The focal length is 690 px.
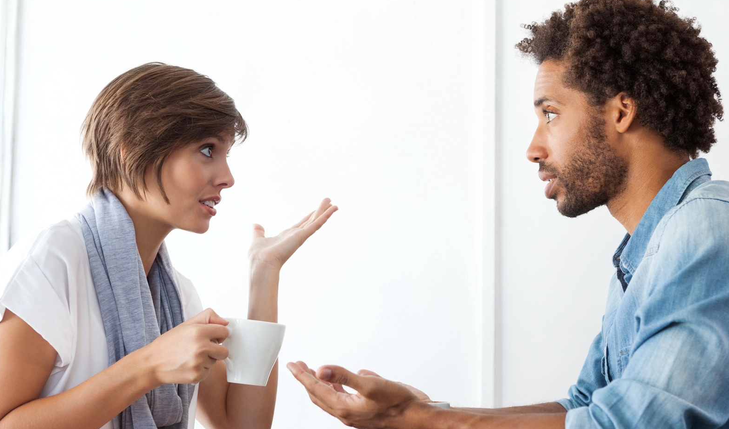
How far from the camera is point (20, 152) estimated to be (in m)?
2.48

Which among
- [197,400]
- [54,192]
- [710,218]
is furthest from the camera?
[54,192]

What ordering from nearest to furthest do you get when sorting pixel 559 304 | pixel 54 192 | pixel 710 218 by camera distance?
pixel 710 218 < pixel 559 304 < pixel 54 192

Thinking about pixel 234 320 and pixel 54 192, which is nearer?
pixel 234 320

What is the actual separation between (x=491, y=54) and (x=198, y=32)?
3.38ft

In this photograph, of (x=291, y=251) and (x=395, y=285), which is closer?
(x=291, y=251)

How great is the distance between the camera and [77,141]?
2.47 metres

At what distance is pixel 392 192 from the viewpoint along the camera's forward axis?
7.31 feet

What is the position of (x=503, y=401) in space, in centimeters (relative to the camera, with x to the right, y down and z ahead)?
(43, 57, 207)

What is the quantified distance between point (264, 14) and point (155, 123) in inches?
43.4

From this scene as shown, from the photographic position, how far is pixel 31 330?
115 cm

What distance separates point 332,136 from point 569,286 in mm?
905

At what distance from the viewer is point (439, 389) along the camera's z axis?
2.10m

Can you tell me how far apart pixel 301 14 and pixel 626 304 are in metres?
1.65

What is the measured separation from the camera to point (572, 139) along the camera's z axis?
1336mm

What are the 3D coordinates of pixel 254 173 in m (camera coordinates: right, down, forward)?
(-0.37, -0.14, 2.34)

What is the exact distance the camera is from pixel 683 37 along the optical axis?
135 cm

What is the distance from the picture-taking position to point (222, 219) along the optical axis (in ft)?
7.66

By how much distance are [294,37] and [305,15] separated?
8 cm

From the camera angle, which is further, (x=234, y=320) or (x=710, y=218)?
(x=234, y=320)

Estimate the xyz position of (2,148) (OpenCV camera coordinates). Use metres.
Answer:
(-1.27, -0.23, 2.45)

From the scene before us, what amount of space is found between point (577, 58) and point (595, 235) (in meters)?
0.87

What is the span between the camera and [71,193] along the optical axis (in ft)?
8.03
